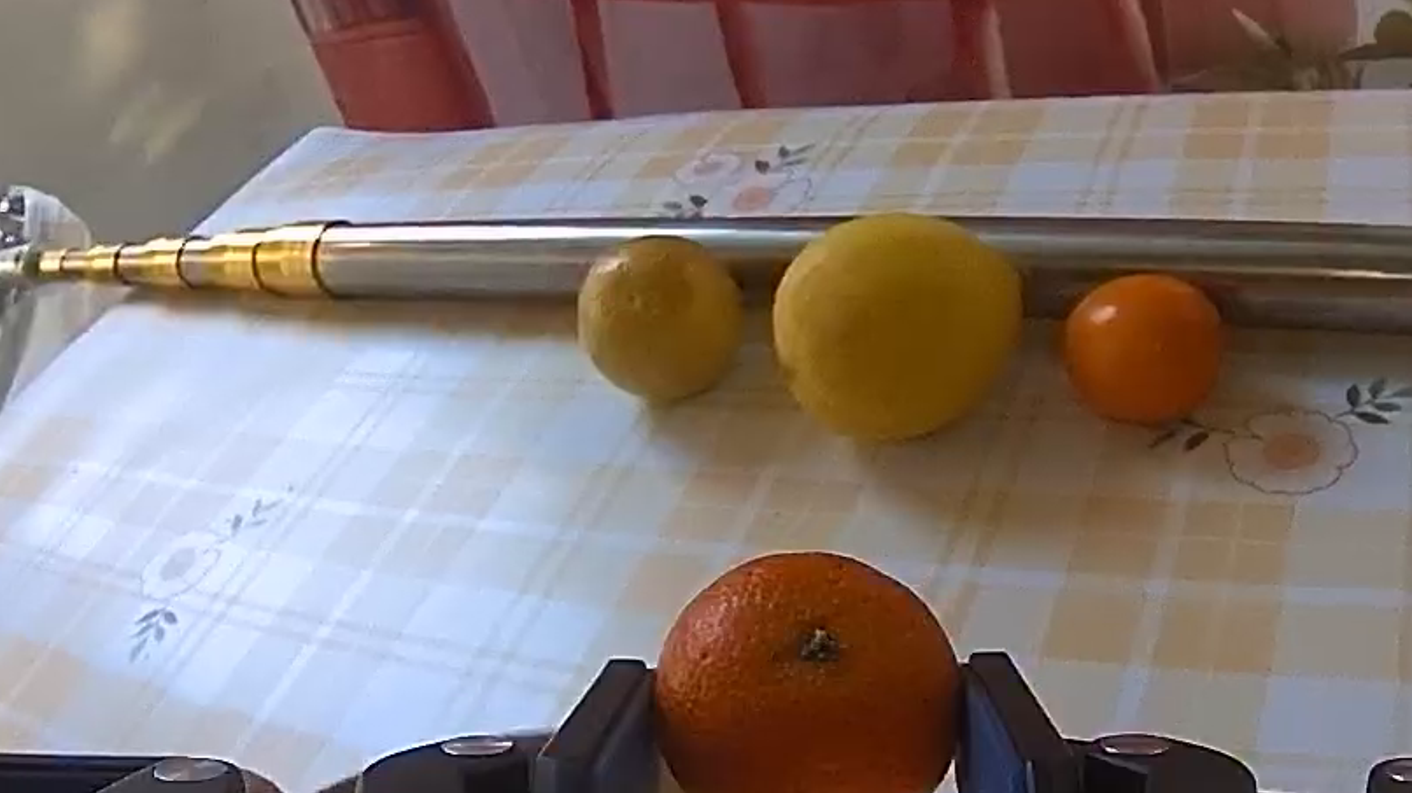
the large yellow citrus at (890, 321) real width (centimeters): 6.0
distance camera to the large yellow citrus at (890, 321) (centimeters): 30.7
